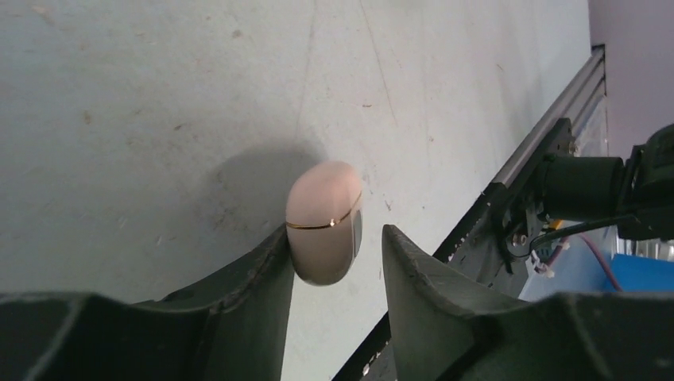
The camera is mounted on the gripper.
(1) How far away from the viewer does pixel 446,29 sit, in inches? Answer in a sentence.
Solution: The range from the camera to pixel 446,29 is 9.0 inches.
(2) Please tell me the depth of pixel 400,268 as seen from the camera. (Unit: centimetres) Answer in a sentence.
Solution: In camera coordinates, pixel 400,268 has a depth of 10.1 centimetres.
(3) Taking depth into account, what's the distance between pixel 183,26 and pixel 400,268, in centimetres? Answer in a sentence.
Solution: The distance separating pixel 183,26 and pixel 400,268 is roughly 11.0 centimetres.
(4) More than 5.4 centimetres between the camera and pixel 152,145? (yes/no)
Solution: yes
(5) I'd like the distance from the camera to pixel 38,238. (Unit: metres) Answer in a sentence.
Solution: The depth of pixel 38,238 is 0.097 metres.
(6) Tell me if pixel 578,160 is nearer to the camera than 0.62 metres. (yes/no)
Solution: yes
